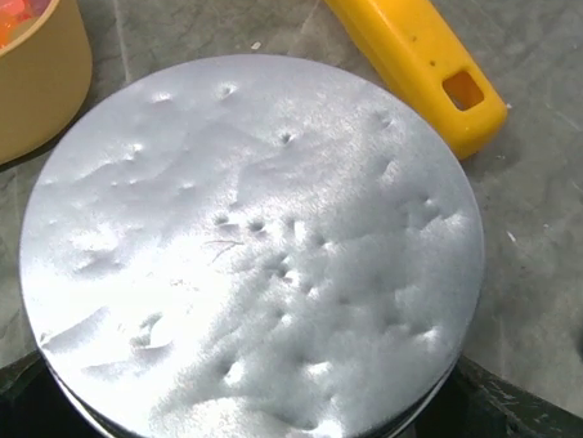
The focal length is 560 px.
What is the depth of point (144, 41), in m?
0.207
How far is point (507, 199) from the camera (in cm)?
18.3
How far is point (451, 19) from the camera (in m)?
0.222
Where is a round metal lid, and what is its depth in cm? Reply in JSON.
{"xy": [252, 235], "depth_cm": 9.5}
